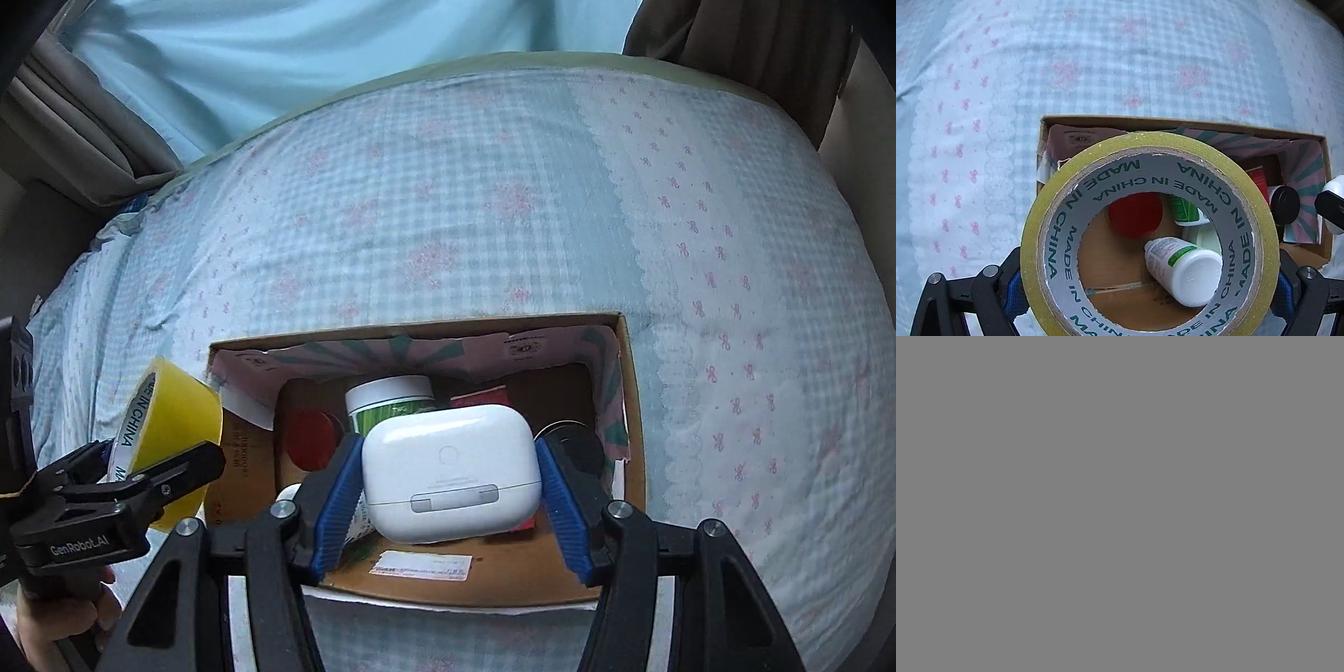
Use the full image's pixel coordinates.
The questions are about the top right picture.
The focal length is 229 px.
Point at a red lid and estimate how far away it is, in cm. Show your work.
Position in the image: (1136, 215)
Opposite edges: (1109, 221), (1163, 211)
Size in pixels = √((1163 − 1109)² + (221 − 211)²) = 55 px
True size ≈ 5.2 cm
Depth = focal length × true size ÷ size in pixels = 229 × 5.2 ÷ 55 = 21.7 cm
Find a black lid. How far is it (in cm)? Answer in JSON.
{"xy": [1284, 203], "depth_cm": 25.7}
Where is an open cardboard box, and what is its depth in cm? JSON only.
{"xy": [1180, 121], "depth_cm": 17.5}
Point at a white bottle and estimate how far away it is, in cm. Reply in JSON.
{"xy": [1180, 272], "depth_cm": 15.3}
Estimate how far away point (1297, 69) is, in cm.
36.9
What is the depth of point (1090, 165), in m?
0.084
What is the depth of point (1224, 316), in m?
0.069
